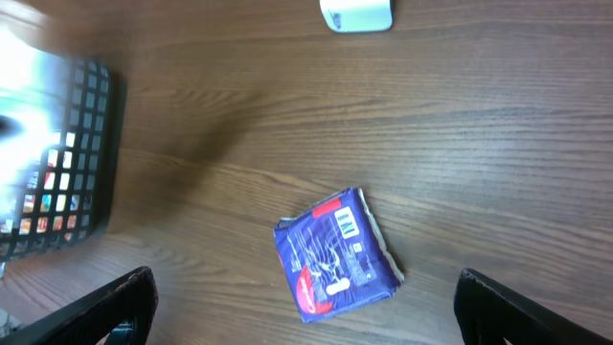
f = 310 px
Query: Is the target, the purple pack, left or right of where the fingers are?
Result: right
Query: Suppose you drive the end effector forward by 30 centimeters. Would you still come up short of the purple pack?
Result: no
